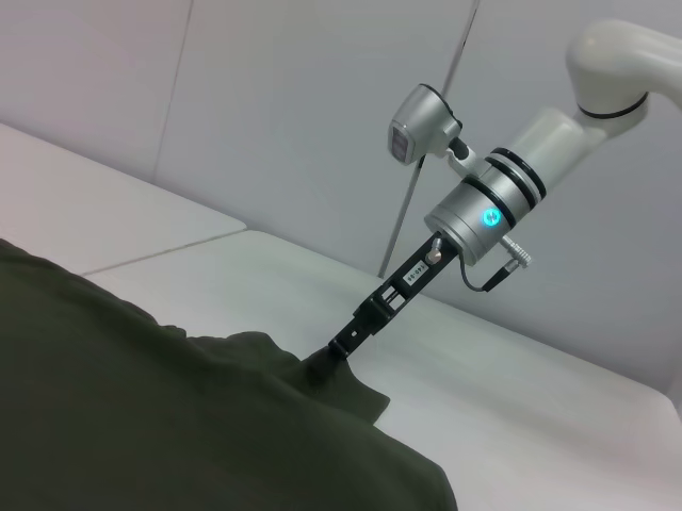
Operator: Find the depth of the point at [159, 276]. A rough figure will do.
Robot: It's roughly 639 mm from the lens.
Operator: Find the depth of the grey wall @ [265, 106]. A rough figure will do.
Robot: It's roughly 864 mm from the lens.
Operator: Find the depth of the point at [64, 335]. A rough figure will do.
Robot: It's roughly 472 mm from the lens.
Operator: Find the depth of the point at [339, 404]. A rough figure will do.
Robot: It's roughly 493 mm from the lens.
Operator: Find the depth of the point at [523, 50]. A rough figure will do.
Robot: It's roughly 743 mm from the lens.
